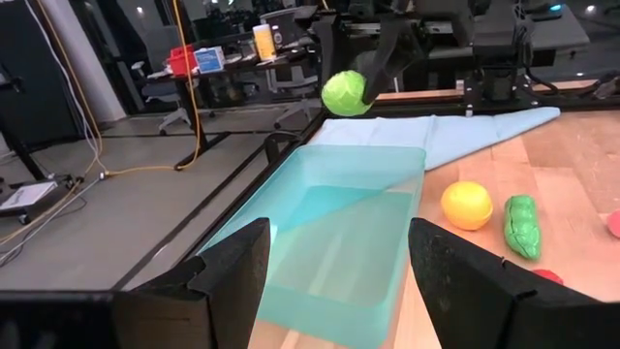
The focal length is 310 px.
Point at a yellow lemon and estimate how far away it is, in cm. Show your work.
Location: (466, 199)
Endpoints: (449, 186), (485, 222)
Apparent size = √((485 − 449)² + (222 − 186)²) = 51 px
Real size ≈ 5.4 cm
Depth = focal length × real size / apparent size = 310 × 5.4 / 51 = 32.8 cm
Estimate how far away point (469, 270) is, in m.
0.07
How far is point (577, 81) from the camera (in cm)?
60.6
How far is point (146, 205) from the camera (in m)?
2.30
